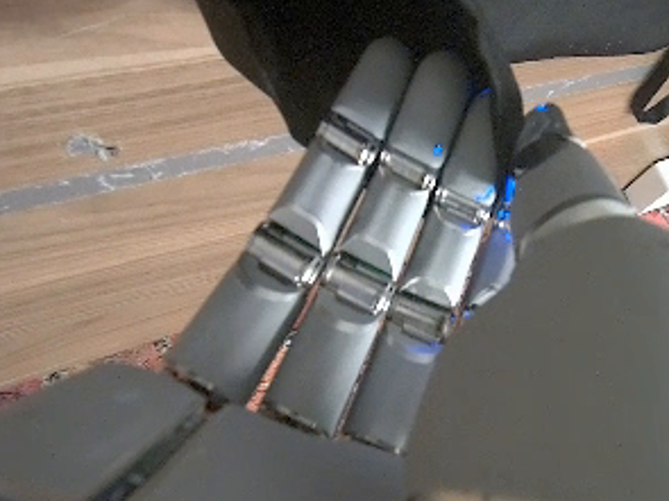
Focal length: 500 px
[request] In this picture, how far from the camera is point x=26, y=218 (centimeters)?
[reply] 31.4 cm
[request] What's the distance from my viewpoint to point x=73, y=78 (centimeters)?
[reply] 25.1 cm
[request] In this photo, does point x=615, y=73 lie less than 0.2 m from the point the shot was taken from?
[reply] no
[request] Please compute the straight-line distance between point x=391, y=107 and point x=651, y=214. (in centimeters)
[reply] 75.7 cm
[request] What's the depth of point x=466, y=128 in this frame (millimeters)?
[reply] 122 mm
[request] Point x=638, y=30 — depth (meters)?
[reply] 0.323 m
